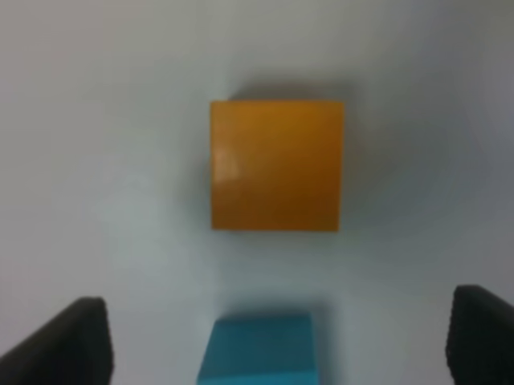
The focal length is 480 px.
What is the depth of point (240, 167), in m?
0.158
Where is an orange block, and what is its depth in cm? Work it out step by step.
Pixel: (277, 150)
Opposite edges: (211, 165), (340, 166)
Size in pixels = √((340 − 211)² + (166 − 165)²) = 129 px
Real size ≈ 4.2 cm
Distance from the camera = focal length × real size / size in pixels = 480 × 4.2 / 129 = 15.6 cm
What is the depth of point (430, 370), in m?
0.207
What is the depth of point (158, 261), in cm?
20.6
